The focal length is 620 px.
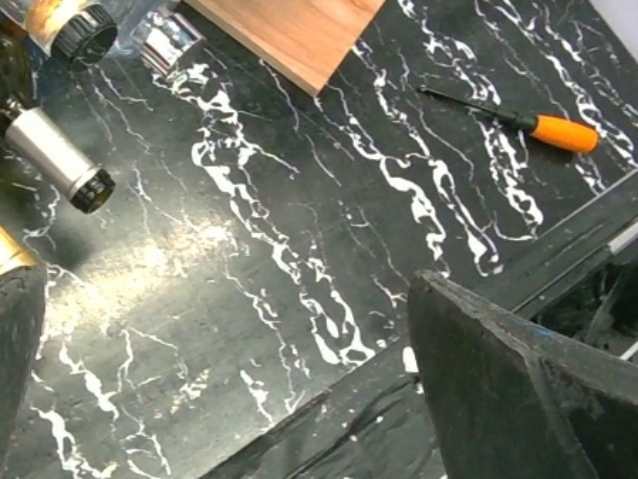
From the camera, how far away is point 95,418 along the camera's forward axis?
0.396 m

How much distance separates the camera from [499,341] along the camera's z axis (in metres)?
0.105

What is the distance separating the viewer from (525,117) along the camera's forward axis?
0.629 metres

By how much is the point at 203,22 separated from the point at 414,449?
1.287 feet

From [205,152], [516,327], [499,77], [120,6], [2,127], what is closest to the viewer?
[516,327]

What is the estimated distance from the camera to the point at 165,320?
434 mm

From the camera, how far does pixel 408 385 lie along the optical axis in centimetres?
50.4

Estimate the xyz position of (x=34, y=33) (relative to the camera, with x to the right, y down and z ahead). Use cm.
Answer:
(-11.0, -8.0, 22.2)

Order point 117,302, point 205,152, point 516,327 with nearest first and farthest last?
1. point 516,327
2. point 117,302
3. point 205,152

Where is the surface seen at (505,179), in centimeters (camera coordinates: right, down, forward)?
(17.3, -5.8, 60.8)

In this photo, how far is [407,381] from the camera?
1.660ft

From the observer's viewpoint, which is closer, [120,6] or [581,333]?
[120,6]

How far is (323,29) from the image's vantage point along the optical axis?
561 millimetres

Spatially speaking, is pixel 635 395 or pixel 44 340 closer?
pixel 635 395

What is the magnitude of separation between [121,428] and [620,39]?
2.277 feet

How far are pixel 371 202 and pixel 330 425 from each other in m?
0.188

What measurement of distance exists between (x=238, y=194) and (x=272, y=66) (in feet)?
0.425

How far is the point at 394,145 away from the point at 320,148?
74 millimetres

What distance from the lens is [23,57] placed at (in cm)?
35.5

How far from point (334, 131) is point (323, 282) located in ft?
0.456

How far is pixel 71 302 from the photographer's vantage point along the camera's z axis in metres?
0.411

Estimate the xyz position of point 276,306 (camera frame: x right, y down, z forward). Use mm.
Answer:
(-34, 51, 473)
